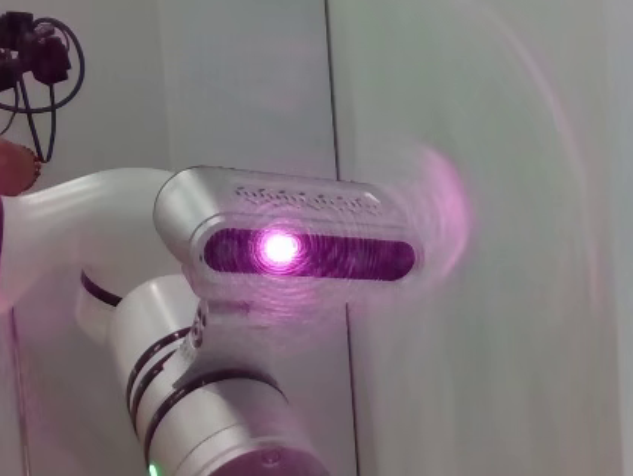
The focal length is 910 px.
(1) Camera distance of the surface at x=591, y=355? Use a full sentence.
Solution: The range from the camera to the surface at x=591, y=355 is 1132 mm.
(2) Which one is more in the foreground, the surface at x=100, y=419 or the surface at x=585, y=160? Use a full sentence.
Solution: Of the surface at x=585, y=160 and the surface at x=100, y=419, the one nearer the lens is the surface at x=585, y=160.
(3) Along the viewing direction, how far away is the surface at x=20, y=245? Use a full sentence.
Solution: The z-distance from the camera to the surface at x=20, y=245 is 388 mm.
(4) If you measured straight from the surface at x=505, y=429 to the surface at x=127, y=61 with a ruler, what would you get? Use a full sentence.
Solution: The surface at x=505, y=429 and the surface at x=127, y=61 sit about 1116 mm from each other.
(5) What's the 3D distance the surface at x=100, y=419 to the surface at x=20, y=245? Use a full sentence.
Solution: The distance of the surface at x=100, y=419 from the surface at x=20, y=245 is about 1721 mm.
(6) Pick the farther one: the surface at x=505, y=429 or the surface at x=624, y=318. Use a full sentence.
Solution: Of the two, the surface at x=505, y=429 and the surface at x=624, y=318, the farther is the surface at x=505, y=429.
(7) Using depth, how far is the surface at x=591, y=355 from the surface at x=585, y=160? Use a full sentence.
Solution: A straight line from the surface at x=591, y=355 to the surface at x=585, y=160 would be 243 mm long.
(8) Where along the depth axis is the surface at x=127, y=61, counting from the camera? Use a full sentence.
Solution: From the look of it, the surface at x=127, y=61 is 1958 mm from the camera.
